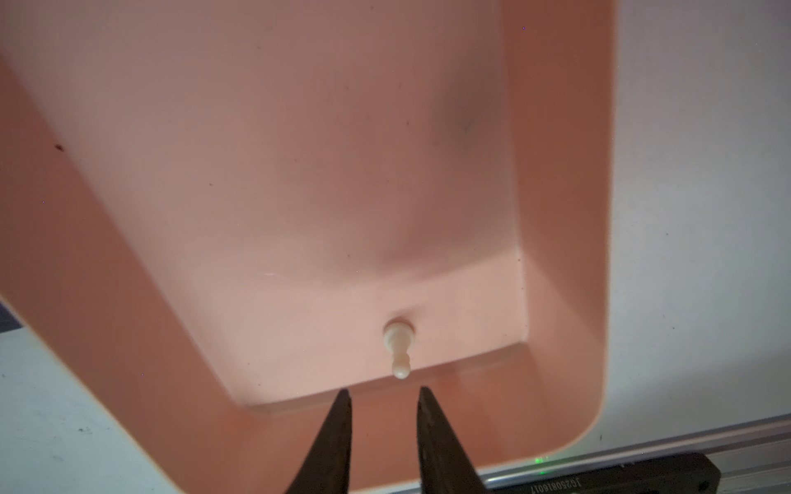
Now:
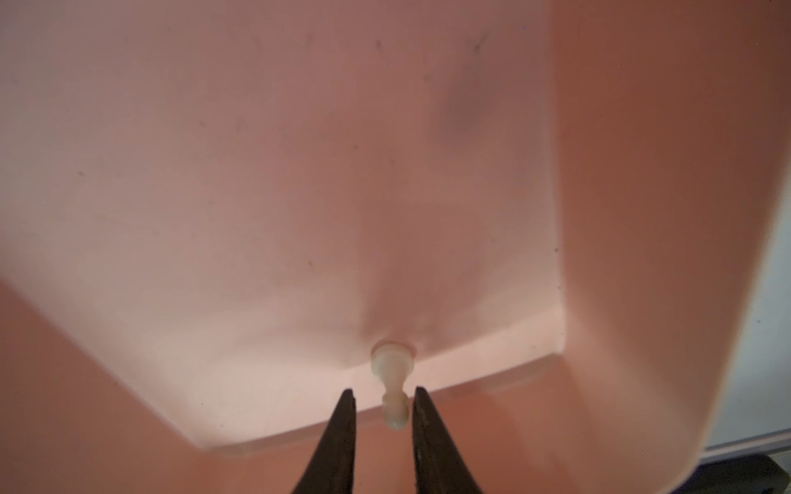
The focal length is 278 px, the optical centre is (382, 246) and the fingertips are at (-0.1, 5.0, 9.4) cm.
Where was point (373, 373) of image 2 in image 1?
[384, 344]
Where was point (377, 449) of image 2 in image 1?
[382, 409]
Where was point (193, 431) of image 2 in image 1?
[236, 388]
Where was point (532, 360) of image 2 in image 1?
[504, 346]
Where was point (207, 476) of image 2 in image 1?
[241, 431]
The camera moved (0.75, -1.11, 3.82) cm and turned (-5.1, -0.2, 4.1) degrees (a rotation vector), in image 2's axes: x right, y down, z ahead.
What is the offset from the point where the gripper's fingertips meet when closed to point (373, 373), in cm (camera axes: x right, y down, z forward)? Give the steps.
Match in image 1: (384, 344)
Lens distortion: small
Without the rotation = (384, 344) rotated by (5.1, 0.2, -4.1) degrees = (391, 317)
Disparity in y = 317 - 373 = -56 px
Pixels from centre = 317 - 246 = 71 px
Depth = (focal length * move down - pixels from centre * move ahead) / disparity = (278 * (-1.11) - 71 * 3.82) / (-56) = (-308.58 - 271.22) / (-56) = -579.8 / (-56) = 10.4 cm
Right of the camera ~ -0.3 cm
Down from the camera ~ 4.5 cm
Offset = (right, down, depth) - fingertips = (-0.3, 4.5, 10.4) - (-0.1, 5.0, 9.4) = (-0.2, -0.5, 1.0) cm
Is that point where the fingertips would close? maybe
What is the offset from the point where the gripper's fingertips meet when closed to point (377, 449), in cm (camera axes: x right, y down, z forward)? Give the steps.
Match in image 1: (382, 409)
Lens distortion: small
Without the rotation = (382, 409) rotated by (5.1, 0.2, -4.1) degrees = (393, 377)
Disparity in y = 377 - 449 = -72 px
Pixels from centre = 377 - 246 = 131 px
Depth = (focal length * move down - pixels from centre * move ahead) / disparity = (278 * (-1.11) - 131 * 3.82) / (-72) = (-308.58 - 500.42) / (-72) = -809 / (-72) = 11.2 cm
Right of the camera ~ -0.2 cm
Down from the camera ~ 7.7 cm
Offset = (right, down, depth) - fingertips = (-0.2, 7.7, 11.2) - (-0.1, 5.0, 9.4) = (-0.1, 2.7, 1.8) cm
Is that point where the fingertips would close? no
